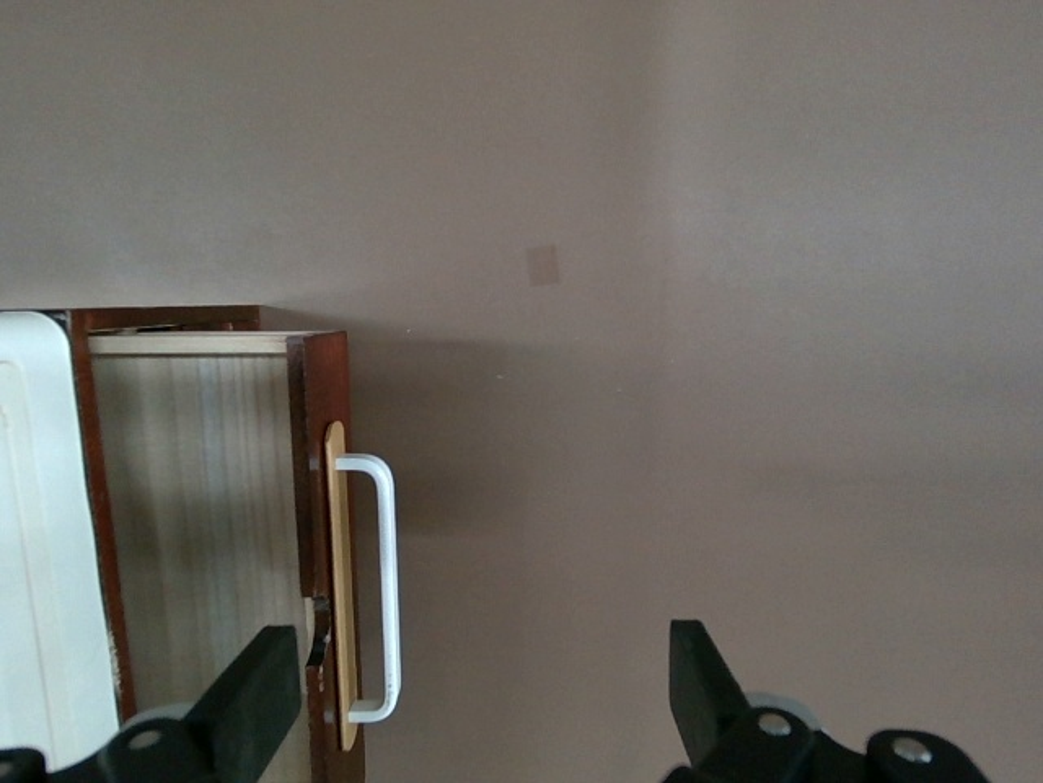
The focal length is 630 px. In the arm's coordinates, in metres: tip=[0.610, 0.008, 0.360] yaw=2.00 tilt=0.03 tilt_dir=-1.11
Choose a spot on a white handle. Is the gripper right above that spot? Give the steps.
White handle: pixel (367, 710)
Where the gripper would land: (521, 393)
Error right in the picture ≈ -0.093 m
Error up in the picture ≈ -0.175 m
Picture right, in the arm's axes = (cos(yaw), sin(yaw)) = (cos(2.00), sin(2.00)) = (-0.416, 0.909)
Picture up, in the arm's axes = (-sin(yaw), cos(yaw)) = (-0.909, -0.416)
Move = error right * picture right + error up * picture up = -0.093 * (-0.416, 0.909) + (-0.175) * (-0.909, -0.416) = (0.198, -0.012) m
Target = tip + move = (0.610, 0.008) + (0.198, -0.012) = (0.808, -0.004) m
Distance to move = sqrt(0.198^2 + (-0.012)^2) = 0.198 m
Lined up (within 0.02 m)? 0.198 >= 0.02, so no
